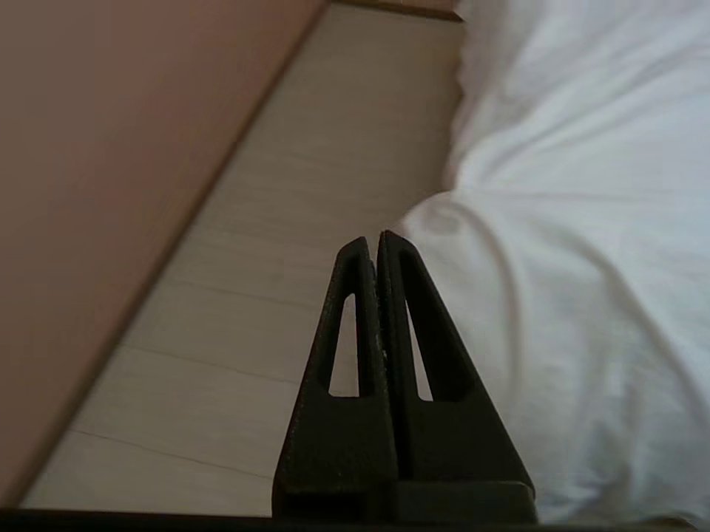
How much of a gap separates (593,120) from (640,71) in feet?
0.589

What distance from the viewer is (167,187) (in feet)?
3.608

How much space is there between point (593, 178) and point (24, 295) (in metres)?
0.795

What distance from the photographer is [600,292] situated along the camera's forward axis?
0.513 meters

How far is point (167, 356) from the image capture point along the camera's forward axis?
991 mm

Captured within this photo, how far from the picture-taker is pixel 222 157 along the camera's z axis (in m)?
1.413

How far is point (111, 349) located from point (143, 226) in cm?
27.1

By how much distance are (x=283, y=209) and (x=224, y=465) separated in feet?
2.347

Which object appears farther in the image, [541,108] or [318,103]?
[318,103]

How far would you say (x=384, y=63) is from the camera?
2.033m

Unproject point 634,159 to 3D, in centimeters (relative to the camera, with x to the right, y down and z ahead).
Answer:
(31.7, -12.1, 56.0)

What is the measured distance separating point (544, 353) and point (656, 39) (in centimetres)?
60.6

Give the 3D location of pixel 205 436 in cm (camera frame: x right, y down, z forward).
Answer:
(-28.1, 32.0, 88.5)

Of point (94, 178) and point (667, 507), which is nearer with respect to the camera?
point (667, 507)

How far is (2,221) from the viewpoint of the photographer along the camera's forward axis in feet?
2.086

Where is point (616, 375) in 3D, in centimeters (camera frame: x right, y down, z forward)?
(28.6, 12.1, 53.7)

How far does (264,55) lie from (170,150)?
0.708m

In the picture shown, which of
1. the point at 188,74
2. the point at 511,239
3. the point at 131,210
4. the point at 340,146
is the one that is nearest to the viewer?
the point at 511,239

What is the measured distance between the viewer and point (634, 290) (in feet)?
1.641

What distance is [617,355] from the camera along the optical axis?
1.736 ft

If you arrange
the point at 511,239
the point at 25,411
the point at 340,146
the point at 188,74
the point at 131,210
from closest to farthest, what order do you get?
the point at 511,239 → the point at 25,411 → the point at 131,210 → the point at 188,74 → the point at 340,146

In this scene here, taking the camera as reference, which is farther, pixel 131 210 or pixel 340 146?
pixel 340 146

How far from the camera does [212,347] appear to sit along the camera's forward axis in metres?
1.017
